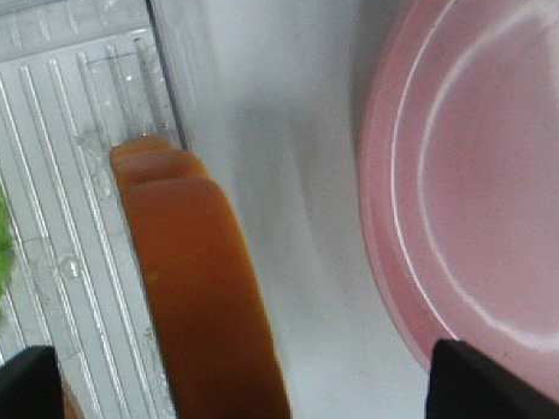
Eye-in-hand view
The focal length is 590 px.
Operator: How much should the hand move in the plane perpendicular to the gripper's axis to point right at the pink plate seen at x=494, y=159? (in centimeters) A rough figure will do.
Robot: Roughly 9 cm to the right and 2 cm up.
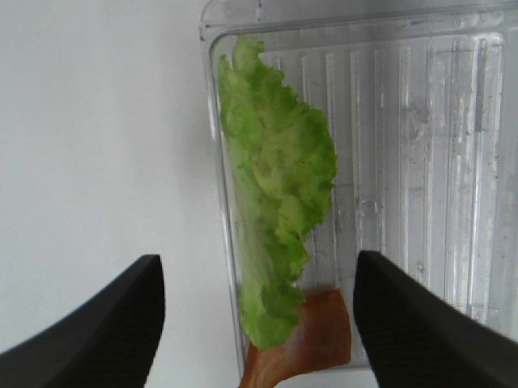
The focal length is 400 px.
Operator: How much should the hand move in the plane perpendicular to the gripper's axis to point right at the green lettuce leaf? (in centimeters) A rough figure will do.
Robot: Roughly 1 cm to the right and 2 cm up.
